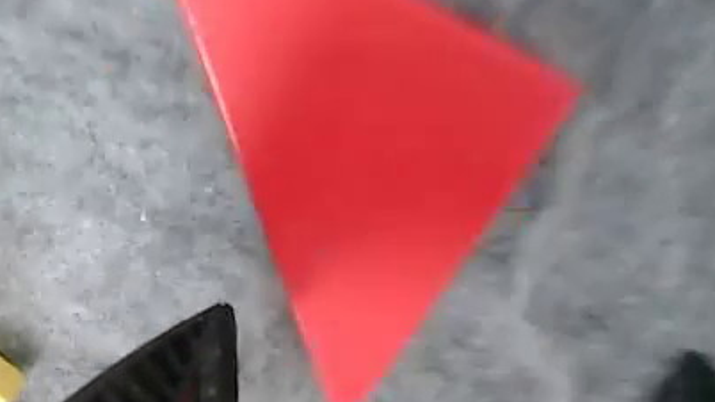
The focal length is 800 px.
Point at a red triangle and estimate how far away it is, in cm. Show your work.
Location: (354, 120)
Edge pixels: (230, 136), (495, 37)
Size in the image = √((495 − 230)² + (136 − 37)²) = 283 px
Actual size ≈ 4.1 cm
Distance from the camera = focal length × actual size / size in the image = 800 × 4.1 / 283 = 11.6 cm
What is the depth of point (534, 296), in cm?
13.7
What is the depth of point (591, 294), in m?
0.136
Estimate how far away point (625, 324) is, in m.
0.139
